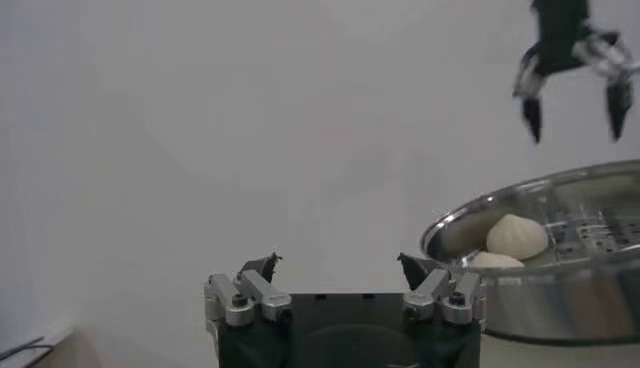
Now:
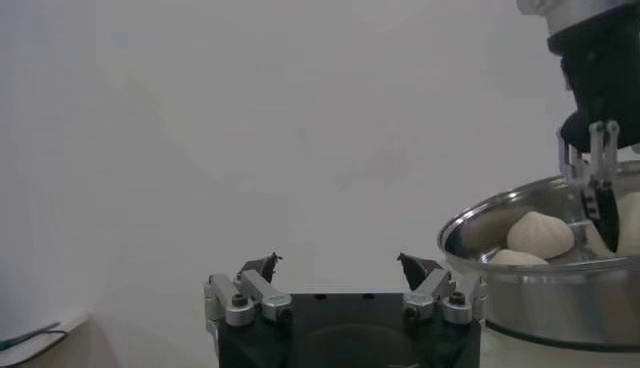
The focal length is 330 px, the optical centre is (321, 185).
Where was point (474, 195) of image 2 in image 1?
[456, 198]
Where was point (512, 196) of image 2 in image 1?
[490, 200]
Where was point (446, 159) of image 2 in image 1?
[428, 164]
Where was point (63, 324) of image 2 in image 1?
[48, 338]
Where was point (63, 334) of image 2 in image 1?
[48, 348]
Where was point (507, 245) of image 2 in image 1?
[486, 248]
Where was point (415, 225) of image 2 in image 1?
[400, 229]
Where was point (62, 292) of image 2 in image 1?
[46, 305]
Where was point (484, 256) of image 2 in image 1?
[464, 259]
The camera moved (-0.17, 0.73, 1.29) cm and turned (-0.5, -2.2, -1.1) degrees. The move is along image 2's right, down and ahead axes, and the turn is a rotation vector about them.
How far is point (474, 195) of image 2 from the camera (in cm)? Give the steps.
In image 1: (456, 198)
Lens distortion: small
With the camera's turn undone = (456, 198) rotated by (0.5, 2.2, 1.1) degrees = (471, 198)
Shift in x = 471 - 474 = -3 px, too small to triangulate
Depth by eye ≈ 65.8 cm
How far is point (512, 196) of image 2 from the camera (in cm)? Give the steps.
In image 1: (490, 200)
Lens distortion: small
With the camera's turn undone = (490, 200) rotated by (0.5, 2.2, 1.1) degrees = (506, 201)
Shift in x = 506 - 512 = -6 px, too small to triangulate
Depth by eye ≈ 46.9 cm
